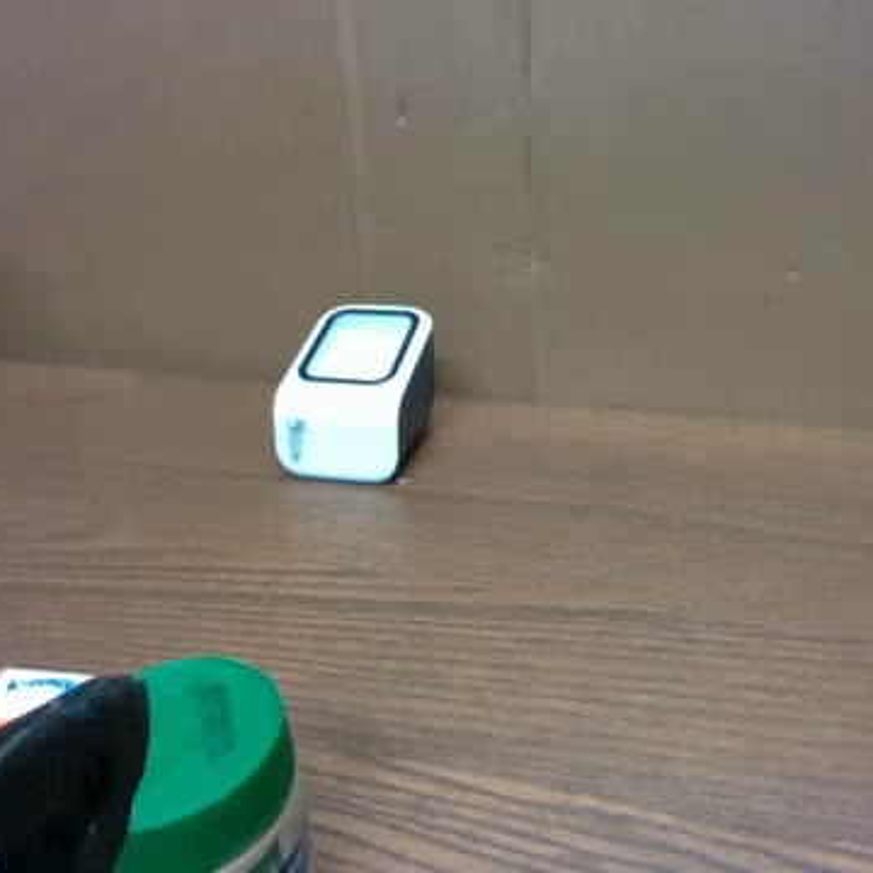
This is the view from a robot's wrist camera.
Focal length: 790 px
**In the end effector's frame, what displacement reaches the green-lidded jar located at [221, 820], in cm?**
8.1 centimeters to the left, 11.1 centimeters down and 7.5 centimeters forward.

